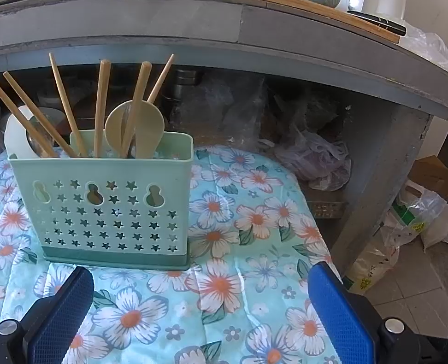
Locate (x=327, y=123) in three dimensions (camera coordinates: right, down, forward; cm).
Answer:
(27.5, -15.5, 71.0)

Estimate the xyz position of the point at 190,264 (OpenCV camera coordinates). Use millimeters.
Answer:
(-37, 94, 314)

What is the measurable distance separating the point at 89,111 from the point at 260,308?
58.8 centimetres

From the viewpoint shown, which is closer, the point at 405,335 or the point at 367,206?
the point at 405,335

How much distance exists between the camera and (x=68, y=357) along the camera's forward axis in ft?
0.644

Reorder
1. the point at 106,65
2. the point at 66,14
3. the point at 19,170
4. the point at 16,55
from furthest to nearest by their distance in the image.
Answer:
the point at 16,55, the point at 66,14, the point at 19,170, the point at 106,65

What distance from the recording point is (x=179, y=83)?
822 mm

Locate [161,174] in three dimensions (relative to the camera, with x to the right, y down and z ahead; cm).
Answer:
(-5.3, -0.7, 24.0)

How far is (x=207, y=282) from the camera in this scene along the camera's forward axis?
29.3cm

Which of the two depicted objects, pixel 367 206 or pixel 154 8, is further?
pixel 367 206

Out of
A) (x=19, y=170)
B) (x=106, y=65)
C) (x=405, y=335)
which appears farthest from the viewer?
(x=19, y=170)

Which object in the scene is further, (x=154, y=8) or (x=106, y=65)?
(x=154, y=8)

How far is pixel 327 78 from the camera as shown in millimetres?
438

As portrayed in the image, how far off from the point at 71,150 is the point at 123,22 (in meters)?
0.189

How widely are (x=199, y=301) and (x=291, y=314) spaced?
0.105m

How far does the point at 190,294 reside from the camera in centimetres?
27.7

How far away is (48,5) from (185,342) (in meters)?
0.441

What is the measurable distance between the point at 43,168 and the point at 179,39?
23.9cm

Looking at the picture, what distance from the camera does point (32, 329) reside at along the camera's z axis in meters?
0.061

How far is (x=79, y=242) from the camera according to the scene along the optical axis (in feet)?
0.916

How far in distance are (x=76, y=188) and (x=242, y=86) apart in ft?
1.612

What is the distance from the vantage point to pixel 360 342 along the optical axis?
0.068m

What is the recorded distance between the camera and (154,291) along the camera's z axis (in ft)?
0.885
